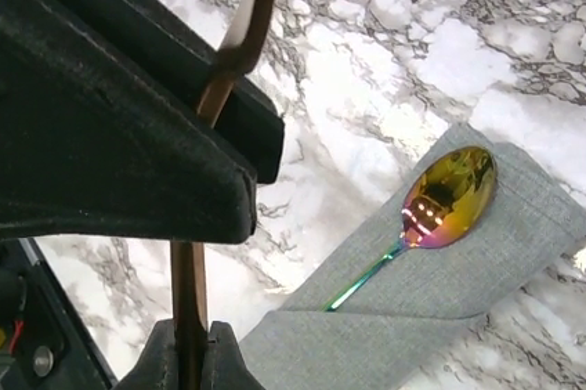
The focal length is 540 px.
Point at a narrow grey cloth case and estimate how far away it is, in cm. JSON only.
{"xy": [329, 364], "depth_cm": 33.6}
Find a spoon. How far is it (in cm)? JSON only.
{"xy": [448, 198], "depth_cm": 29.4}
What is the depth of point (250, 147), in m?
0.08
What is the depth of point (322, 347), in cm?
33.8
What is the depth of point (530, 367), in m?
0.29
